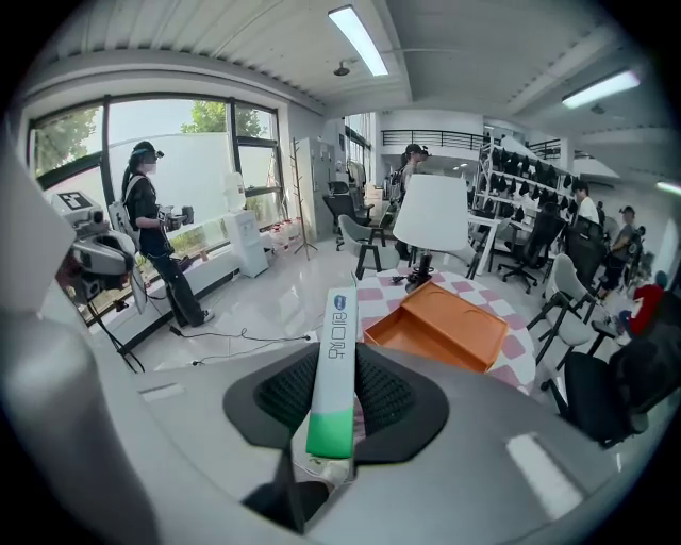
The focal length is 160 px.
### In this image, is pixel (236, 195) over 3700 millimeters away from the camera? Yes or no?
no

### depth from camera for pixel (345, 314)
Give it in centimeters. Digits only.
10.7

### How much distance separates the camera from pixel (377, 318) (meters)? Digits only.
0.438

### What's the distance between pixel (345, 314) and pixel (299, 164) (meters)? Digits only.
3.100

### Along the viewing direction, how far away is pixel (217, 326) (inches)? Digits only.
50.7

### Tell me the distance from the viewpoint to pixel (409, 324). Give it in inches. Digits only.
15.6

